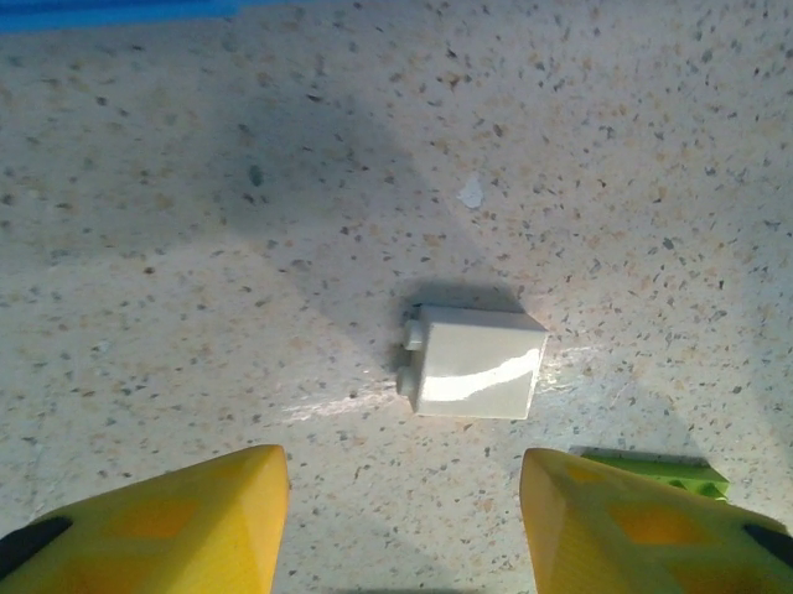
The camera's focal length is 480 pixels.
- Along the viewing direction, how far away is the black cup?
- This image doesn't seem to have a black cup in it.
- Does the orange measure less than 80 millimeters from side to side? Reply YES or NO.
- No orange in view, so I can't say.
- What width must the gripper clear to close on the cream brick?
- About 46 millimeters.
